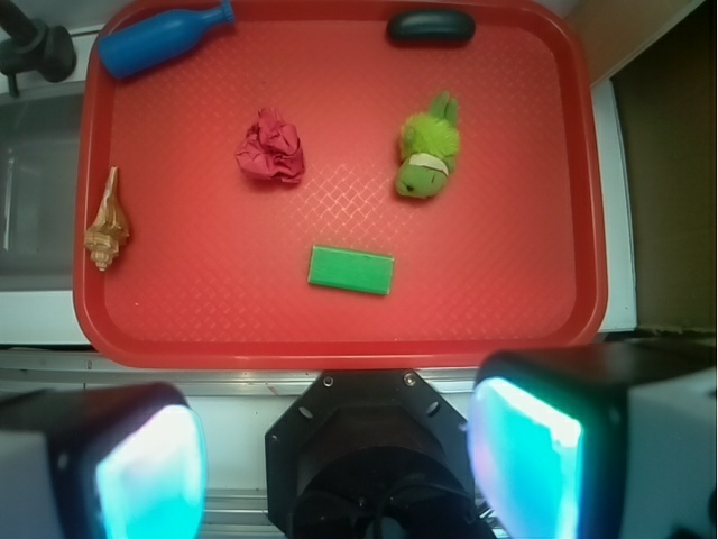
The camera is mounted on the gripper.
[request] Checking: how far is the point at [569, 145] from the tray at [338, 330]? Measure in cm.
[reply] 24.0 cm.
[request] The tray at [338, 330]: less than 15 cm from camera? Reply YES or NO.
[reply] NO.
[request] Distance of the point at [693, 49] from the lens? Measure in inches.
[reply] 8.6 in.
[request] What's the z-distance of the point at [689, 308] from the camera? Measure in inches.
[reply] 9.9 in.
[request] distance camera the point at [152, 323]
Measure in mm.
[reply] 274 mm.
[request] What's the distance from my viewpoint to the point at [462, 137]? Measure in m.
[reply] 0.291 m.
